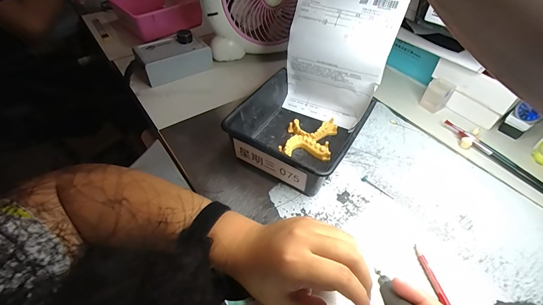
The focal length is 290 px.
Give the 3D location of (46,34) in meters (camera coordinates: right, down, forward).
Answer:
(-0.550, -0.287, 0.698)

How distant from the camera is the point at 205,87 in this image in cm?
60.3

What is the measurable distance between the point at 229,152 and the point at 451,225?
31.2 centimetres

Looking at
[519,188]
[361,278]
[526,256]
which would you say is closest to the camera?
[361,278]

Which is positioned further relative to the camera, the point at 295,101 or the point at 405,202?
the point at 295,101

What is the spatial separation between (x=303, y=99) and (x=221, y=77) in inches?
8.11

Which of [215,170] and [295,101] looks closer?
[215,170]

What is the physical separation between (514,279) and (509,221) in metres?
0.080

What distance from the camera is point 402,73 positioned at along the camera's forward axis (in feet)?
1.987

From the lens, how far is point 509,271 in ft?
1.060

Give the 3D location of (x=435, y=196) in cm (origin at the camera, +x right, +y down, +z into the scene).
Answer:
(22.5, 6.0, 39.2)

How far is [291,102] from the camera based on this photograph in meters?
0.510

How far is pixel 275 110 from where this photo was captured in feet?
1.620

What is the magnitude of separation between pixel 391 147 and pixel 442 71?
0.187 meters

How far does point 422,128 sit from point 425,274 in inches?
10.76

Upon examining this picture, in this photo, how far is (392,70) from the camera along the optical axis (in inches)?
23.85

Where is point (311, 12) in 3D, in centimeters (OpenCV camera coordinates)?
(5.9, -20.4, 41.8)

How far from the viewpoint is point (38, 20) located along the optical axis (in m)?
0.682

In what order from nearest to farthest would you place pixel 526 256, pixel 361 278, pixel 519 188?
pixel 361 278 < pixel 526 256 < pixel 519 188

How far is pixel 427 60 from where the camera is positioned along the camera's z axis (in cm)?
57.3

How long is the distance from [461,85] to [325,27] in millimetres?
272

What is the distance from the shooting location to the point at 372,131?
0.479 metres

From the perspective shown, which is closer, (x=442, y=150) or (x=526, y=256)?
(x=526, y=256)
